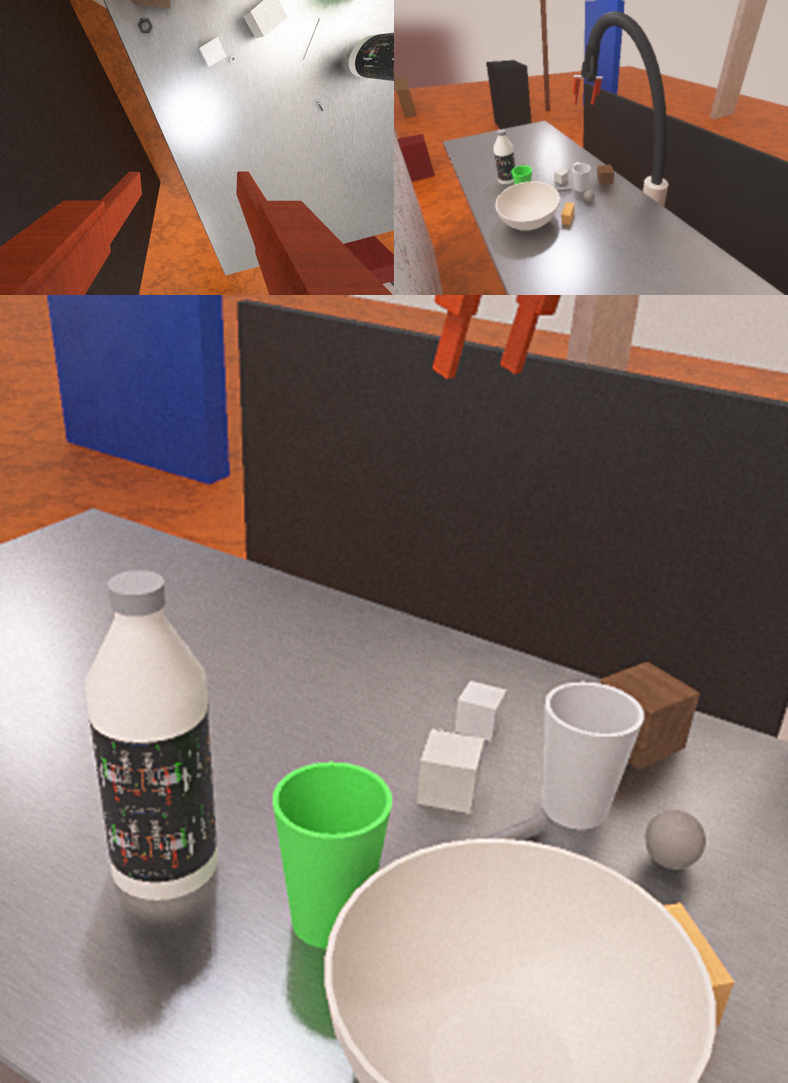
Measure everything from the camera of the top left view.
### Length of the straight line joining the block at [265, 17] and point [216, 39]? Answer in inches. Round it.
3in

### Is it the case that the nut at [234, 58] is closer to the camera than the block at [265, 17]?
no

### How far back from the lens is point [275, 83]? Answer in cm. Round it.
37cm

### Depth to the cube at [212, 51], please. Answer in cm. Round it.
31cm

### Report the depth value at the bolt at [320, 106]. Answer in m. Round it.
0.39m

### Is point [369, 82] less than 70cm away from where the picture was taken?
yes

